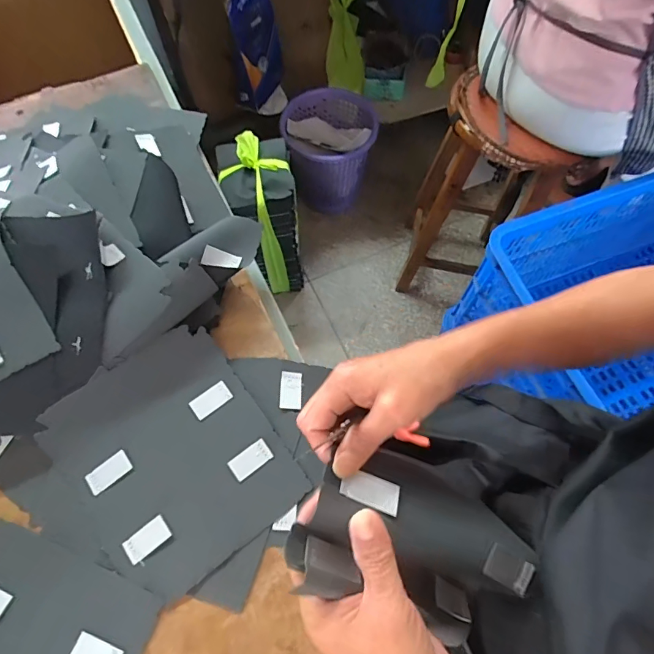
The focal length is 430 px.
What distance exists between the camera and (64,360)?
368 mm

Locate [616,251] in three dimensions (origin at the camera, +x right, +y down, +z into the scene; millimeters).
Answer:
(648, -169, 956)

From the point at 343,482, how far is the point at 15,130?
0.620 metres

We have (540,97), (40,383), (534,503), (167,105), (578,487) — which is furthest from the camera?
(540,97)

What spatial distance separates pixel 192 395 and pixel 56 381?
0.113 meters

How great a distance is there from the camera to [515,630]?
0.976ft

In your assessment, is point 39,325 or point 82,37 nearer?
point 39,325

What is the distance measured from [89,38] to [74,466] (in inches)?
50.15

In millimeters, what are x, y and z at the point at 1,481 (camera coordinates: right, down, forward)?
(-281, 133, 369)

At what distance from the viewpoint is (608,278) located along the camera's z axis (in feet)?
1.066

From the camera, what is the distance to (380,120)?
55.35 inches

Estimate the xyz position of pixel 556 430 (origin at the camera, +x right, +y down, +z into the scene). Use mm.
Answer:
(200, 90, 372)

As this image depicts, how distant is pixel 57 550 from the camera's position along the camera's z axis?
0.352 meters

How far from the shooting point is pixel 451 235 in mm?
1427

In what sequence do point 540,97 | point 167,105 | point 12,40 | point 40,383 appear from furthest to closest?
point 12,40 > point 540,97 > point 167,105 > point 40,383

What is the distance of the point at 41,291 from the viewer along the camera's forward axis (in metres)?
0.367

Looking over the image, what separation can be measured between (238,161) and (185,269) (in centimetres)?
71.3

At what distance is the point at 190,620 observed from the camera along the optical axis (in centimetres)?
33.2

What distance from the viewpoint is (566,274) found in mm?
951

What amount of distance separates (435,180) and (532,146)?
1.660 feet

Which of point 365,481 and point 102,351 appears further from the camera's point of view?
point 102,351

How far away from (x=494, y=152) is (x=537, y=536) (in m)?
0.678

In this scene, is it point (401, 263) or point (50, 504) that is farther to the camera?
point (401, 263)
